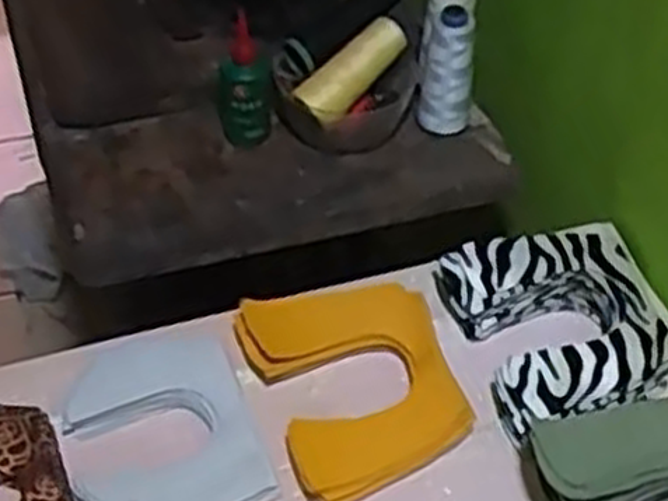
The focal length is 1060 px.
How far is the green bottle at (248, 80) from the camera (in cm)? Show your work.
Edges: (244, 13), (243, 147)
Physical size ≈ 11.4 cm
Apparent size = √((244 - 243)² + (147 - 13)²) = 134 px
Depth = focal length · physical size / apparent size = 1060 · 11.4 / 134 = 90.2 cm
